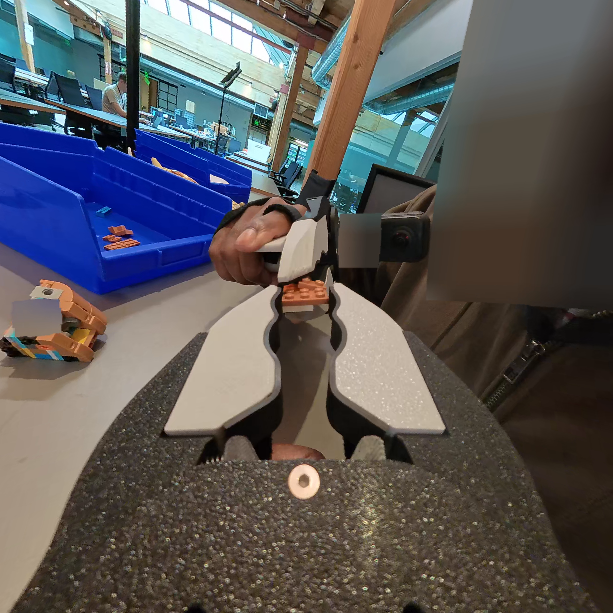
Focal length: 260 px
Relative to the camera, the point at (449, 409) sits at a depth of 7 centimeters.
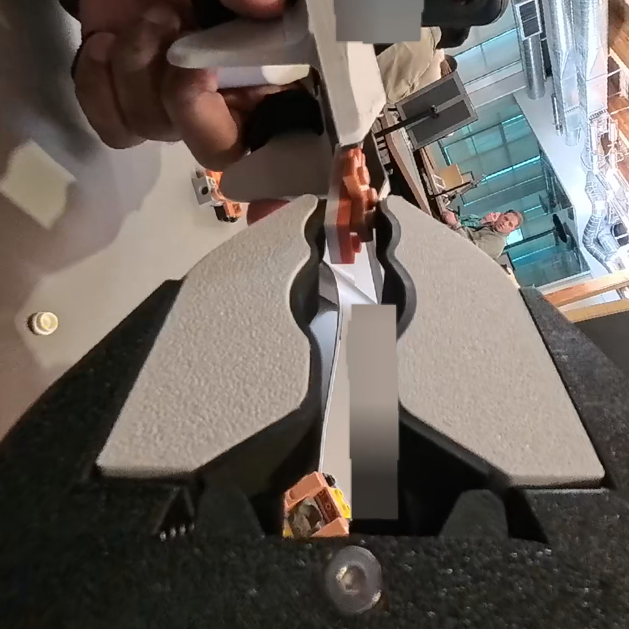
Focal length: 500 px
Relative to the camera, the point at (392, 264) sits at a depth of 10 centimeters.
